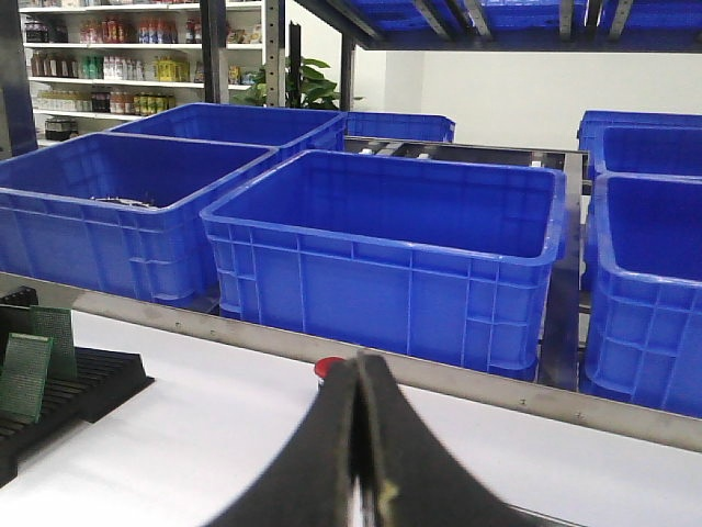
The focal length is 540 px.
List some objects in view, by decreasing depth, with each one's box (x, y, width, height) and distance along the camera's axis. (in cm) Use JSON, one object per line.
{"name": "blue plastic bin", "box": [347, 112, 108, 31], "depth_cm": 215.6}
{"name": "blue plastic bin", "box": [112, 103, 235, 56], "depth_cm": 127.6}
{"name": "blue plastic bin", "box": [581, 125, 121, 165], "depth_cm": 104.7}
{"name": "blue plastic bin", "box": [0, 134, 276, 172], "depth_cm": 72.7}
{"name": "blue plastic bin", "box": [202, 152, 363, 227], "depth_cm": 57.8}
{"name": "blue plastic bin", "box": [585, 175, 117, 241], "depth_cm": 53.5}

